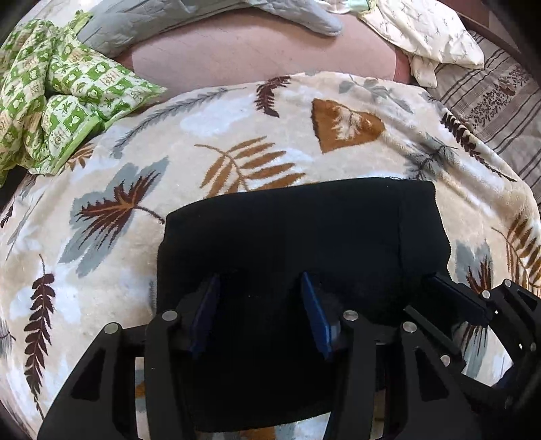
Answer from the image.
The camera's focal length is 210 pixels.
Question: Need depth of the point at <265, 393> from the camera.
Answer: Approx. 0.081 meters.

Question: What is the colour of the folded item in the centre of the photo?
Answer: The folded item is black.

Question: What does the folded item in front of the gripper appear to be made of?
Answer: It appears to be made of fabric.

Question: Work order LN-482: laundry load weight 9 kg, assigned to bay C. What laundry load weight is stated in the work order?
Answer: 9 kg

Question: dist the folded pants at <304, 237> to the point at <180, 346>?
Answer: Approx. 0.086 meters.

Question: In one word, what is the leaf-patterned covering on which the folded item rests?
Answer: Blanket

